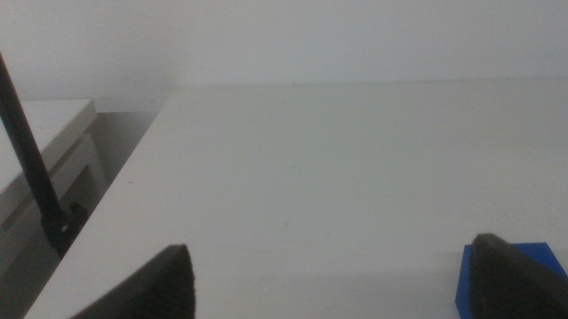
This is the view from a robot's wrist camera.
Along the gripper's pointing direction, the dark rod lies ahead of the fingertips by 280 mm.
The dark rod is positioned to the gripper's left.
